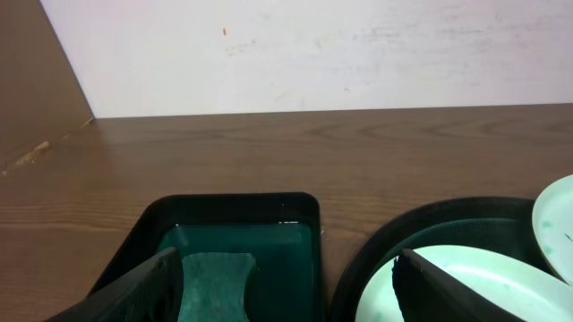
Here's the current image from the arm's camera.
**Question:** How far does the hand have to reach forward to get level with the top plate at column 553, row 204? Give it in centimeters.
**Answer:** 17.0cm ahead.

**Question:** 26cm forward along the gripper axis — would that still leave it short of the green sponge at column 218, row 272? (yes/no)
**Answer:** No.

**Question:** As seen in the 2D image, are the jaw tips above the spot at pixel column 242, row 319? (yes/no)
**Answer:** Yes.

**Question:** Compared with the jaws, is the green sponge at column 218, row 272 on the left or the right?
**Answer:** My answer: left.

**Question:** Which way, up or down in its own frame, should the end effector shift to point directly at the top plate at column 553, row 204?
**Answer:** Shift down.

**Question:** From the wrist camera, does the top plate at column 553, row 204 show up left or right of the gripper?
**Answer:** Confirmed: right.

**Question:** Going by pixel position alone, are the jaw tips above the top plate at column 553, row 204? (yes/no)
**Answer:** No.

